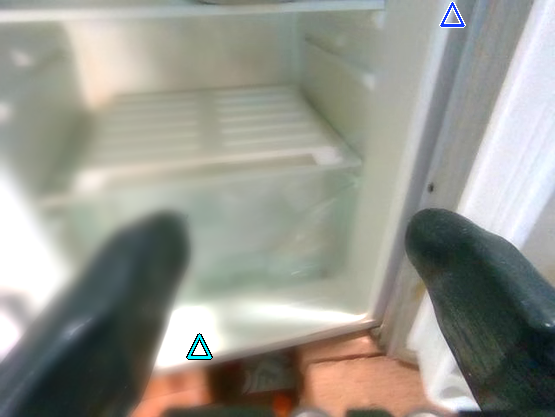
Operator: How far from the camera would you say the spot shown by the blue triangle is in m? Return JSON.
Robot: {"result_m": 0.269}
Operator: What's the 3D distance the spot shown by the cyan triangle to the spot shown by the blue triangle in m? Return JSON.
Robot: {"result_m": 0.465}
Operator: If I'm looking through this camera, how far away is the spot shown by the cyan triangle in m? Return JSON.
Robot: {"result_m": 0.483}
